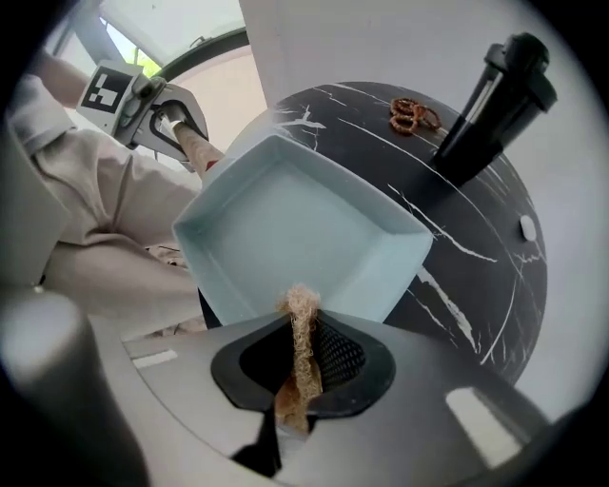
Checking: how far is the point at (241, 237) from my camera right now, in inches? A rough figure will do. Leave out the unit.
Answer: 6
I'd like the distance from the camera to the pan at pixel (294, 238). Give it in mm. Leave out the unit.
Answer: 144
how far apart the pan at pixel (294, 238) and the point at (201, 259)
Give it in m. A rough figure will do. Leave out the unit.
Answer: 0.10
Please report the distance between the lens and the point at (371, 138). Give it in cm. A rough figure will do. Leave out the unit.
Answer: 18
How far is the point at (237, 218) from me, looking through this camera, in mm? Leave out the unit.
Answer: 155
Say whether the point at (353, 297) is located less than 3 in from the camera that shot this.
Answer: no
